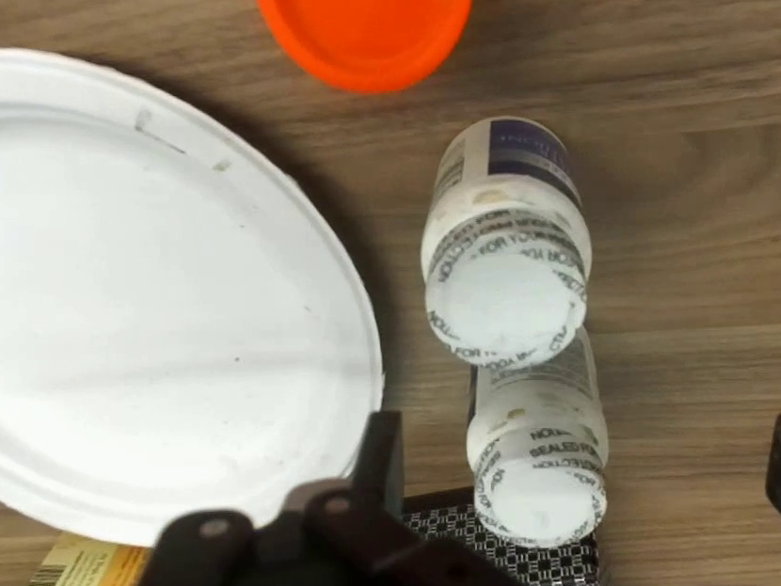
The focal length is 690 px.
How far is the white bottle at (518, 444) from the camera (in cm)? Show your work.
Real span ≈ 4.1 cm
Endpoints: (468, 452), (606, 431)
Apparent span = √((606 − 468)² + (452 − 431)²) = 140 px
Distance = focal length × real span / apparent span = 690 × 4.1 / 140 = 20.2 cm
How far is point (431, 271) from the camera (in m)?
0.168
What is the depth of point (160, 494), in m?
0.317
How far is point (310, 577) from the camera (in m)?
0.112
